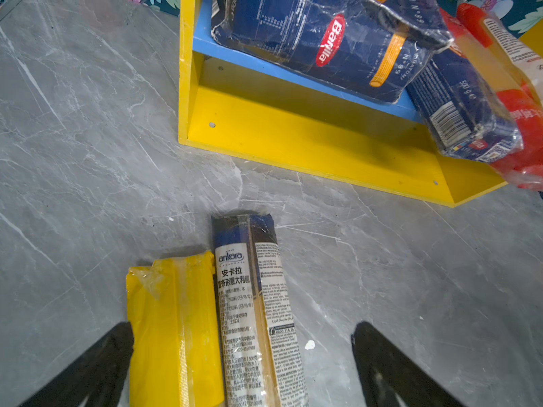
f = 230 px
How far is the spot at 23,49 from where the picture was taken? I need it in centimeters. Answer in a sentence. Seen from the camera, the spot at 23,49 lies at a depth of 28.9 centimetres.
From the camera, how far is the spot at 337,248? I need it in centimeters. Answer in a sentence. The spot at 337,248 has a depth from the camera of 33.8 centimetres.
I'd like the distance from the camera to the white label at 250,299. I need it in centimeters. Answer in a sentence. The distance from the camera to the white label at 250,299 is 23.0 centimetres.
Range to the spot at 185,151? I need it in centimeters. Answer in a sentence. The spot at 185,151 has a depth from the camera of 31.4 centimetres.
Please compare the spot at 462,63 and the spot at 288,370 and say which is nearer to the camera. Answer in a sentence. Out of the spot at 462,63 and the spot at 288,370, closest to the camera is the spot at 288,370.
